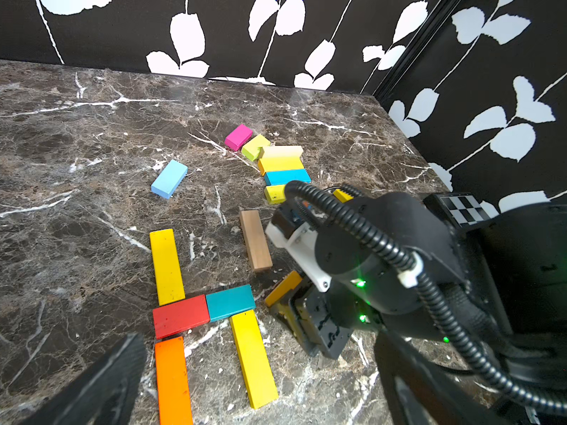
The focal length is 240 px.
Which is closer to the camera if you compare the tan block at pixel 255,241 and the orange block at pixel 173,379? That would be the orange block.
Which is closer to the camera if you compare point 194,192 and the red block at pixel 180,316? That would be the red block at pixel 180,316.
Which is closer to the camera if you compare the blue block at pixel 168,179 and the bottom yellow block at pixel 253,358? That would be the bottom yellow block.
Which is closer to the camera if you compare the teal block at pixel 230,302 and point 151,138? That would be the teal block at pixel 230,302.
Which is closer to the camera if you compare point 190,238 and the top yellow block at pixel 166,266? That would be the top yellow block at pixel 166,266.
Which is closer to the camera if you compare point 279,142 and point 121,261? That would be point 121,261.
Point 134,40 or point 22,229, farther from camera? Point 134,40, it's more distant.
